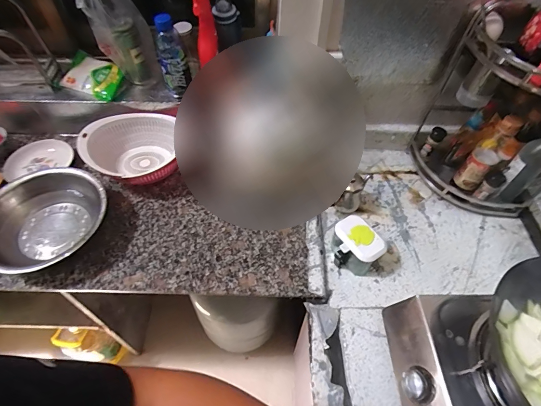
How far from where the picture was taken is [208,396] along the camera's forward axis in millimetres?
338

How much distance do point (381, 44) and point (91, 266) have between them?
831 mm

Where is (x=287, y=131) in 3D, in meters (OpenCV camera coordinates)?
(0.041, -0.168, 0.784)

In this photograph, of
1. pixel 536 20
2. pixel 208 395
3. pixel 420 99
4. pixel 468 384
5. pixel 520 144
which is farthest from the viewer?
pixel 420 99

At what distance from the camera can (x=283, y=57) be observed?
0.798 metres

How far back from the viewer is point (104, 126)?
2.985ft

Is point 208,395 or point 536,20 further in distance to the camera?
point 536,20

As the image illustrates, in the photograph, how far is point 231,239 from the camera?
809 millimetres

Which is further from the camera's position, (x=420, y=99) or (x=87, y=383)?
(x=420, y=99)

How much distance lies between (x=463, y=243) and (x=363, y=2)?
0.609m

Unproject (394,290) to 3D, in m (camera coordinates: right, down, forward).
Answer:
(0.279, 0.198, 0.755)

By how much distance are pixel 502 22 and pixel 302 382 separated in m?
1.242

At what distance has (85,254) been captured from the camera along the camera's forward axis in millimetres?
778

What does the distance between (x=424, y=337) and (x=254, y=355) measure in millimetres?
868

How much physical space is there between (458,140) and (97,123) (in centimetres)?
97.9

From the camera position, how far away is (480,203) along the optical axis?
867mm

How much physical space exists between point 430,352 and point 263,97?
633 millimetres

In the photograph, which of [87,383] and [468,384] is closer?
[87,383]

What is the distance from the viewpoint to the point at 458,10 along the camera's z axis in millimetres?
722

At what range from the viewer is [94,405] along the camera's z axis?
0.972ft

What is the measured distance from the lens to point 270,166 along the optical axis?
0.821 metres

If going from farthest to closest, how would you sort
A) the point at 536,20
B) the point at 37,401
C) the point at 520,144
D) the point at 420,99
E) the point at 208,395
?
1. the point at 420,99
2. the point at 520,144
3. the point at 536,20
4. the point at 208,395
5. the point at 37,401

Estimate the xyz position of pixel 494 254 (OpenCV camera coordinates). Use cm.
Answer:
(54.8, 12.5, 81.9)
